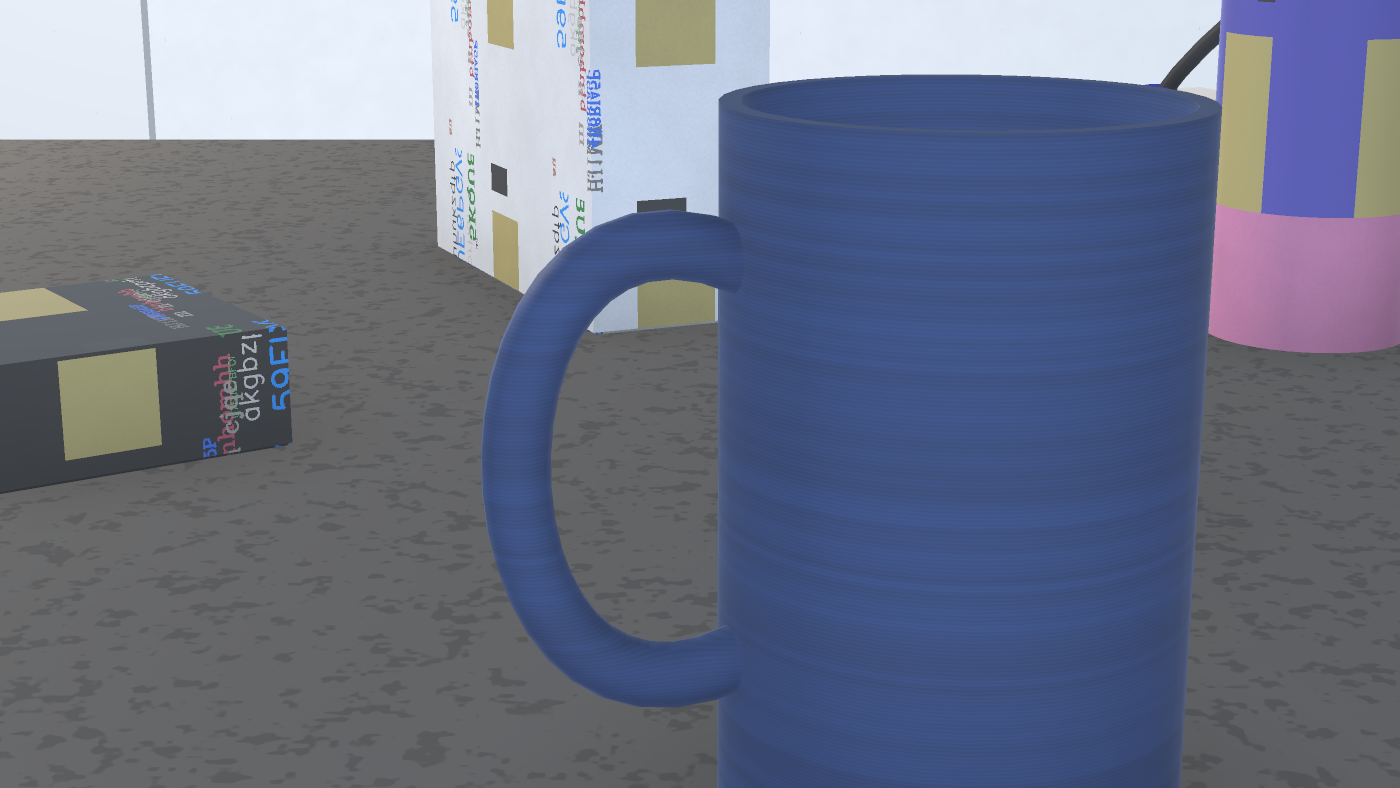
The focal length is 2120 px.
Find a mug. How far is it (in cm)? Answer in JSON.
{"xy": [913, 432], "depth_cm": 28.3}
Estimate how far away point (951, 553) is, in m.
0.286
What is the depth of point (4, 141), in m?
1.061
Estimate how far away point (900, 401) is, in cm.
28.2
